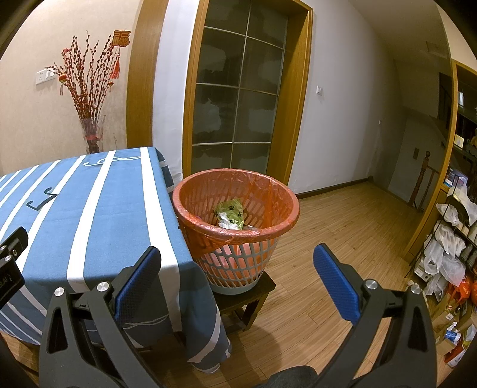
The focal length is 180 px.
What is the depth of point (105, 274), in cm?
16.4
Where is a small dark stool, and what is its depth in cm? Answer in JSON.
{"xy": [265, 288], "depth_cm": 49.7}
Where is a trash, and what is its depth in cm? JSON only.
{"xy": [229, 213], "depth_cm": 54.5}
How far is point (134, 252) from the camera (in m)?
0.207
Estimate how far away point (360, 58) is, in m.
1.513
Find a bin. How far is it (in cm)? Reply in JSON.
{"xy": [190, 205], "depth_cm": 46.4}
